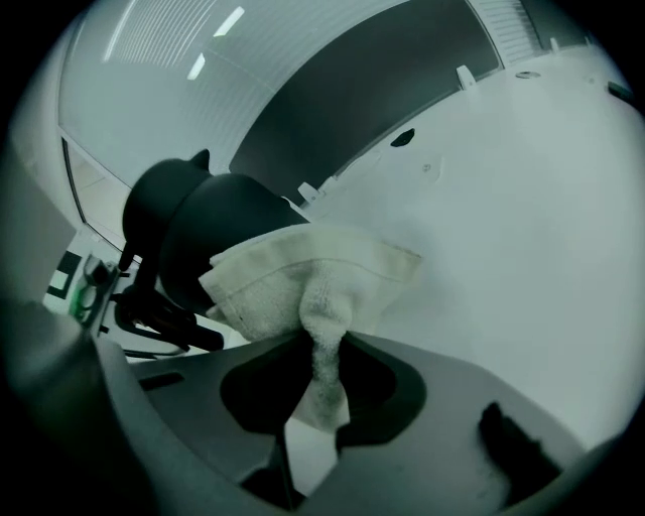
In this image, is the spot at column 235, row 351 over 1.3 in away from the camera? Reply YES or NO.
YES.
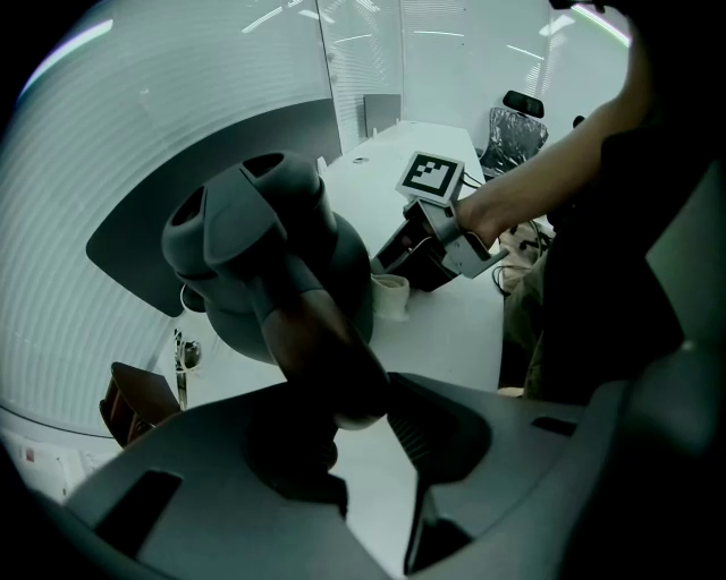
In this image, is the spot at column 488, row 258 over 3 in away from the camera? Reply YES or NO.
YES.
